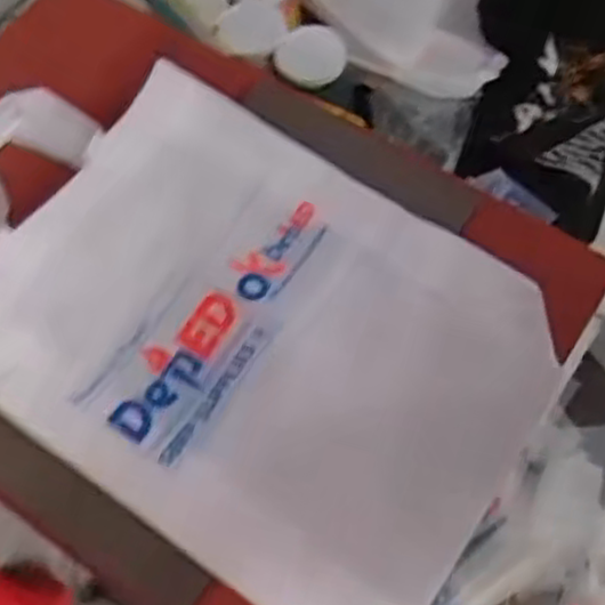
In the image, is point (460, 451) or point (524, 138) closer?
point (460, 451)

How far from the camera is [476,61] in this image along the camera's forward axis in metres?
1.241

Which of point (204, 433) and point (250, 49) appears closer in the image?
point (204, 433)

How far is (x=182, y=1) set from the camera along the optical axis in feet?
3.691

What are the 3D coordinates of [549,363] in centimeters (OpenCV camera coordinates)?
(17.6, 4.4, 57.3)

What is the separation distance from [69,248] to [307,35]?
0.605 m

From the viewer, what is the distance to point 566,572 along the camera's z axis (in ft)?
4.262

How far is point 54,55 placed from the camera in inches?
32.46

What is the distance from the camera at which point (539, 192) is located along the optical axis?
1.185 meters

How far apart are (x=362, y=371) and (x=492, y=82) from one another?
2.482ft

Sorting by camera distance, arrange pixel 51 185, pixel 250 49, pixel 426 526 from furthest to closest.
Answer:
pixel 250 49, pixel 51 185, pixel 426 526

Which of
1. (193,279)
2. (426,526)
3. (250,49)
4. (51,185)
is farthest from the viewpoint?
(250,49)

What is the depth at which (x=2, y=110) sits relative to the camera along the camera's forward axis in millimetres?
756

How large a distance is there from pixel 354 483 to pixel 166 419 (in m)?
0.146

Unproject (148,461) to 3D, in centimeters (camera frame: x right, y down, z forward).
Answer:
(-10.6, 11.1, 60.5)

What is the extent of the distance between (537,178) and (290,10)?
1.442 feet

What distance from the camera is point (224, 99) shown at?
0.676 meters

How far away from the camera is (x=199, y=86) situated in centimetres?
67.6

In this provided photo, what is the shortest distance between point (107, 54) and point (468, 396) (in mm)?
502

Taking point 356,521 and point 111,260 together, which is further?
point 111,260

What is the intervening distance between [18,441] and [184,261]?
178mm

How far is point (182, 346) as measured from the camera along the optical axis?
0.641 m

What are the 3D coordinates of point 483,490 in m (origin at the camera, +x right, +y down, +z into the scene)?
(0.126, 0.131, 0.570)
